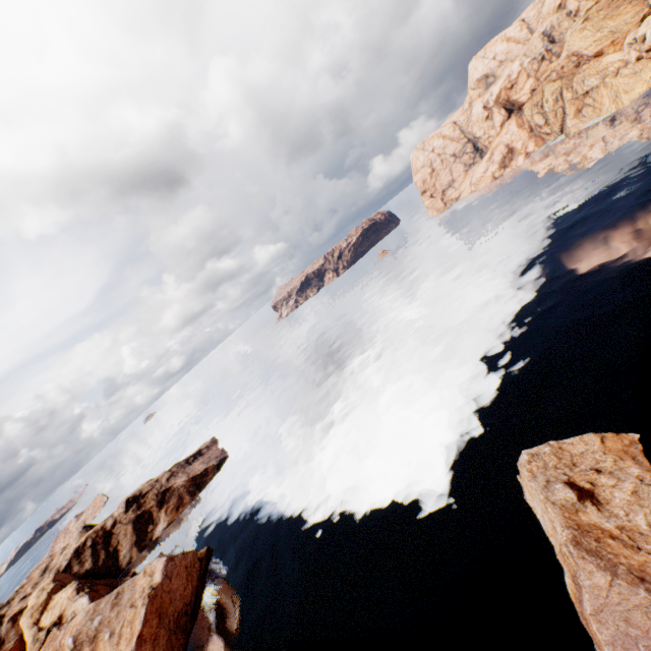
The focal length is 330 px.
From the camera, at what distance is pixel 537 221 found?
65562mm

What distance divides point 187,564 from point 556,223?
79731 millimetres

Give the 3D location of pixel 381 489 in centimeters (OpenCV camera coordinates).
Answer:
(637, 1853, 3672)

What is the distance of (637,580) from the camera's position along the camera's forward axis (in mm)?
17531

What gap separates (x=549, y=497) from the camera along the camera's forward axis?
22750 millimetres

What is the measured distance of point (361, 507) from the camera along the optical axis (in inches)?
1444

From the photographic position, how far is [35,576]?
77562mm

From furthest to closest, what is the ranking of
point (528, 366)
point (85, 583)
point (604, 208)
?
point (85, 583)
point (604, 208)
point (528, 366)

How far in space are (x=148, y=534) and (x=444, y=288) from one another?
8257 cm

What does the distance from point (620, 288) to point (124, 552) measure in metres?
96.3

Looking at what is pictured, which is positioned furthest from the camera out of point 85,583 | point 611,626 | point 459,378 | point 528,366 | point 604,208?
point 85,583

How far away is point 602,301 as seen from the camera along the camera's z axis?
36688 millimetres

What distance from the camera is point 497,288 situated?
55.0 metres

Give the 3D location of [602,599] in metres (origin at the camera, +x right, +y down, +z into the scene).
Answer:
(15.16, 14.99, 17.80)

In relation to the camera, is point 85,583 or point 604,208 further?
point 85,583

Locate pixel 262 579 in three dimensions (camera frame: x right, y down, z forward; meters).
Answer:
(-7.35, 29.80, 38.22)

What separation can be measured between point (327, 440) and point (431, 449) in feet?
69.0

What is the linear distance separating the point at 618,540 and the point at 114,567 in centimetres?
8533

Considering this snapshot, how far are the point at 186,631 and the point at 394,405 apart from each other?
123 ft

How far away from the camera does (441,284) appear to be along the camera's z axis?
7344 cm

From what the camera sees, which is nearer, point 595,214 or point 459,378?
point 459,378

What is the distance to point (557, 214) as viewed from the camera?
61906mm

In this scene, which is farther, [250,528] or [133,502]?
[133,502]
